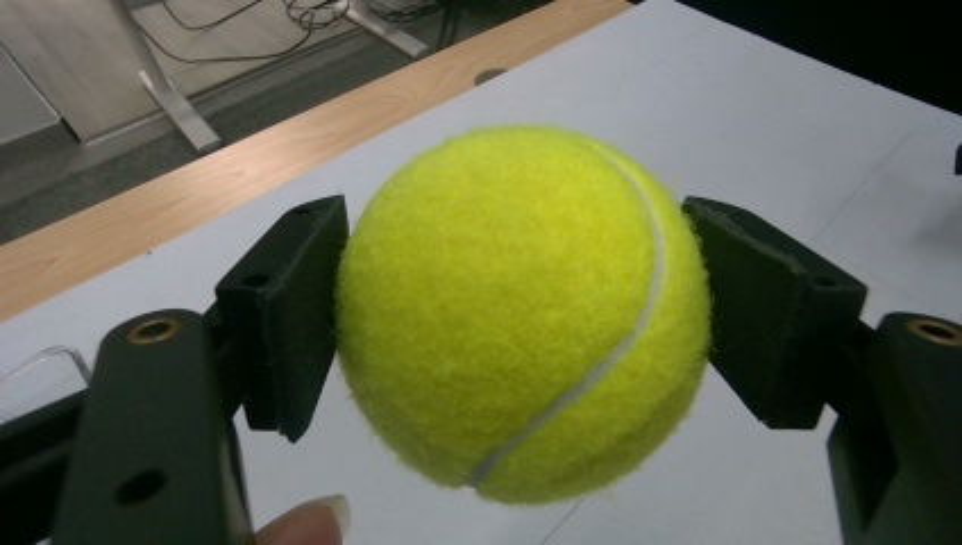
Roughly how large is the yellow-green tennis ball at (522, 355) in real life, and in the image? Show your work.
True span ≈ 6.8 cm
Edge pixels: (522, 128), (522, 502)
Span in the image = 502 - 128 = 374 px
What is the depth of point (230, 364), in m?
0.078
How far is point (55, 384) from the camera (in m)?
0.270
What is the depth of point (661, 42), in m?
0.521
